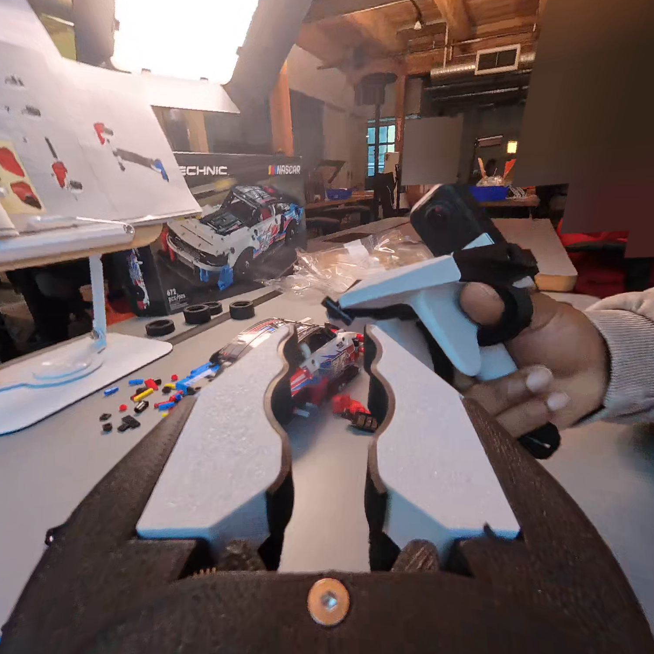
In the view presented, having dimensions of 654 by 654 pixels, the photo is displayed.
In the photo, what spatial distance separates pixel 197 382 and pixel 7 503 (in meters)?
0.16

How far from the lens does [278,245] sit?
824 mm

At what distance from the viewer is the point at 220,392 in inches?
3.73

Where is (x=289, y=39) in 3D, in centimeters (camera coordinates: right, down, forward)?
(-6.2, -46.9, 63.7)

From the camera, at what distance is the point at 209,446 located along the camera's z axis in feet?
0.26

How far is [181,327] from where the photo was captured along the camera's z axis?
0.60 m

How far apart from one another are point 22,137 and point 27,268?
5.732ft

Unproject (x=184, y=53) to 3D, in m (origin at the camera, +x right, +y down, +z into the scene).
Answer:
(-0.241, -0.454, 0.648)

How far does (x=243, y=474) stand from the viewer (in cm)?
7.1

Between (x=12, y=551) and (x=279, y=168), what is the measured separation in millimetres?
750

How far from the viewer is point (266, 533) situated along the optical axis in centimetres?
7.0

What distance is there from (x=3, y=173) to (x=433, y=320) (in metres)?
0.45

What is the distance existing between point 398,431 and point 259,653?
0.05 m

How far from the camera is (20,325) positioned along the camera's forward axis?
2125 millimetres

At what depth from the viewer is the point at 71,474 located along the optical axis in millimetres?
283

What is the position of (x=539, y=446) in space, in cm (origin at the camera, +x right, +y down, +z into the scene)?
(12.1, 6.9, 19.3)

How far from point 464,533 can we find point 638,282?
46.57 inches

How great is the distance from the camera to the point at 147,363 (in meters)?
0.47
